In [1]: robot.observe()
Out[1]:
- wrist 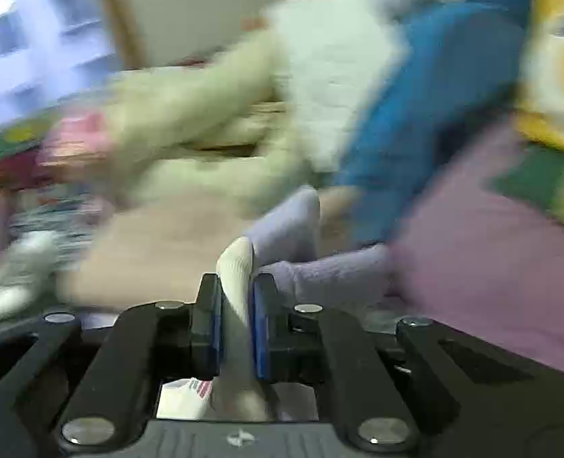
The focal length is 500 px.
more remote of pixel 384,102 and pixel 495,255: pixel 384,102
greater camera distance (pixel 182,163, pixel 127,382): pixel 182,163
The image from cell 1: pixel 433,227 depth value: 22.8 inches
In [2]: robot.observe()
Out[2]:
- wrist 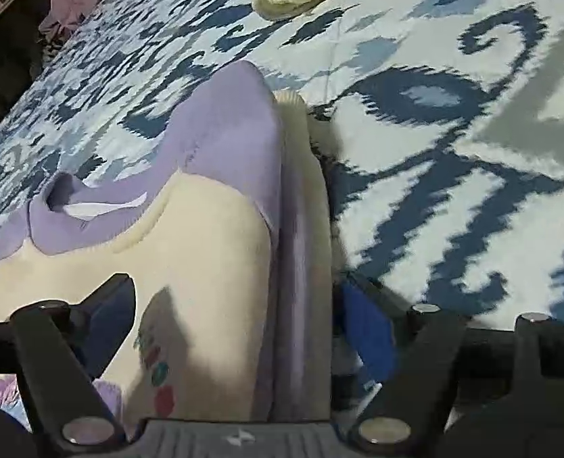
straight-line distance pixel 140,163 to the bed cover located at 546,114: 9.5 inches
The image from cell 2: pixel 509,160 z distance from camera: 5.6 inches
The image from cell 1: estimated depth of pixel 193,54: 69.1 inches
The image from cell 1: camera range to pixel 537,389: 2.6 inches
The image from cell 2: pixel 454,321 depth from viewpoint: 3.7 inches
